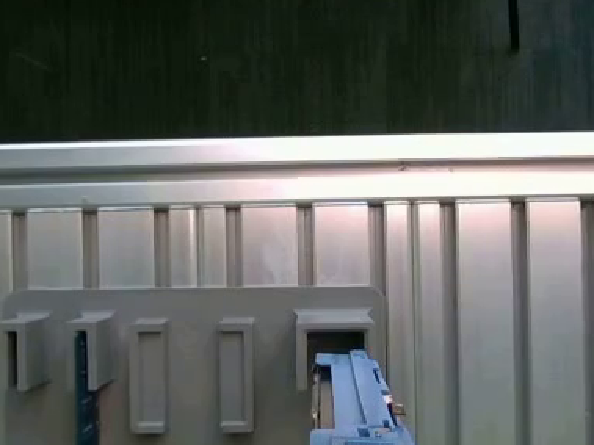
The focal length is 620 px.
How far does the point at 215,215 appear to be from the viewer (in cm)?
34.5

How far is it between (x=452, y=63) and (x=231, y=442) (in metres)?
0.99

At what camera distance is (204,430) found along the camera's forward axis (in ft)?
1.08

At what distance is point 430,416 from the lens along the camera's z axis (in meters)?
0.34

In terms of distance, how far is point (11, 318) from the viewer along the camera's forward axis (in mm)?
326

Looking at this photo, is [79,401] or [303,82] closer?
[79,401]

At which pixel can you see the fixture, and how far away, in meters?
(190, 398), 0.331 meters

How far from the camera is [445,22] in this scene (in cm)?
116.7

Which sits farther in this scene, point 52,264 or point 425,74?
point 425,74

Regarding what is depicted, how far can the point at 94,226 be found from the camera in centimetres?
34.9

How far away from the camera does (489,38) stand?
116.6 centimetres

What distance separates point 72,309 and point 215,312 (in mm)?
77

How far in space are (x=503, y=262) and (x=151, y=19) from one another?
1.00 meters

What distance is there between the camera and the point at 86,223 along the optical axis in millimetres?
349

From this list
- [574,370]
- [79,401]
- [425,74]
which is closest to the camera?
[79,401]

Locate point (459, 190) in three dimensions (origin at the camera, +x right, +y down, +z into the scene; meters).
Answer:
(0.091, -0.018, 0.344)

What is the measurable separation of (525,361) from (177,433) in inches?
7.69

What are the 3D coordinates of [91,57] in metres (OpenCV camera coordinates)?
(-0.381, -0.307, 1.177)
